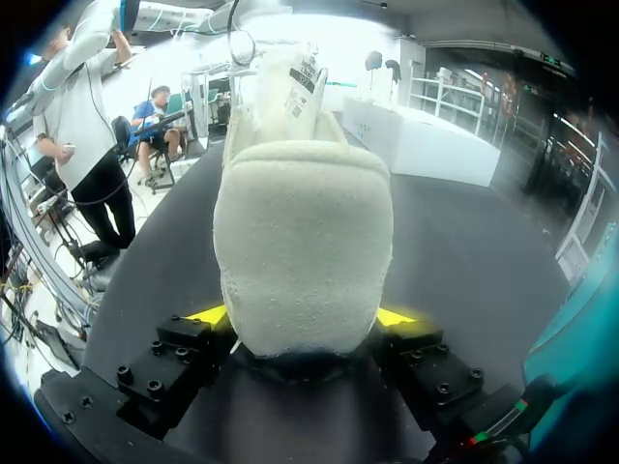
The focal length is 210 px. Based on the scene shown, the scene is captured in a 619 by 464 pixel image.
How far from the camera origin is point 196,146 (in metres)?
1.605

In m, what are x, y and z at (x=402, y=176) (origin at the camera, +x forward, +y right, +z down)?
(0.306, 0.168, -0.096)

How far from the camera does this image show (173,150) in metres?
1.924

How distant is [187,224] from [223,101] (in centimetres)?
423.8

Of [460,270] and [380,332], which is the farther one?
[460,270]

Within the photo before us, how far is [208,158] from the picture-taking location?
0.369 meters

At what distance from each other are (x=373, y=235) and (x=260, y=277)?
0.042 metres

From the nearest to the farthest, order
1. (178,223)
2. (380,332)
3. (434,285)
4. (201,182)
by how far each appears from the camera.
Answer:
1. (380,332)
2. (434,285)
3. (178,223)
4. (201,182)

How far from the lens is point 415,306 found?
0.133 metres

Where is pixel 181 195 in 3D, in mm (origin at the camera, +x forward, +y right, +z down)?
(257, -177, -55)

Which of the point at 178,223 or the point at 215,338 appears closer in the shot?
the point at 215,338

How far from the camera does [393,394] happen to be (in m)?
0.086

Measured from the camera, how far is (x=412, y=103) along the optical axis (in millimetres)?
3517

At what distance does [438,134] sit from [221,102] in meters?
4.232

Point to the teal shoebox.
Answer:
(585, 319)

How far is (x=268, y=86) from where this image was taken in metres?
0.093

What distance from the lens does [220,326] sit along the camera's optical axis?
0.279 feet

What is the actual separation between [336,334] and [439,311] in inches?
4.26
